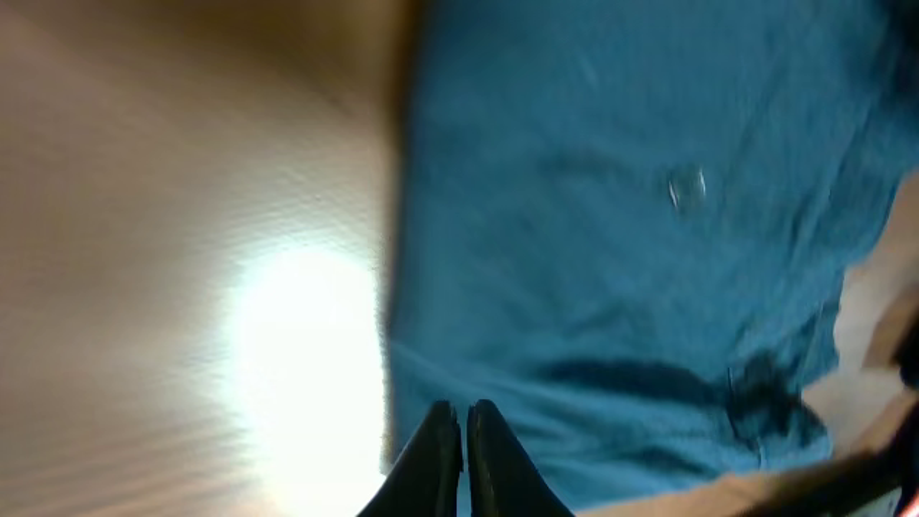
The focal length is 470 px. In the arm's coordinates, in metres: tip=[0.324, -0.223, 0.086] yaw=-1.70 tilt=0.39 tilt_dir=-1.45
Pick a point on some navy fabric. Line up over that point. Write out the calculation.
Navy fabric: at (662, 142)
Spot straight below the gripper: (369, 266)
Error right in the picture ≈ 0.131 m
Error up in the picture ≈ 0.042 m
Picture right, in the arm's axes = (cos(yaw), sin(yaw)) = (cos(-1.70), sin(-1.70)) = (-0.129, -0.992)
Picture up, in the arm's axes = (-sin(yaw), cos(yaw)) = (0.992, -0.129)
Move = error right × picture right + error up × picture up = 0.131 × (-0.129, -0.992) + 0.042 × (0.992, -0.129) = (0.025, -0.135) m
Goal = tip + move = (0.324, -0.223) + (0.025, -0.135) = (0.349, -0.358) m
Length of the move = √(0.025² + (-0.135)²) = 0.137 m
Lined up before moving (within 0.02 m)? 0.137 ≥ 0.02, so no
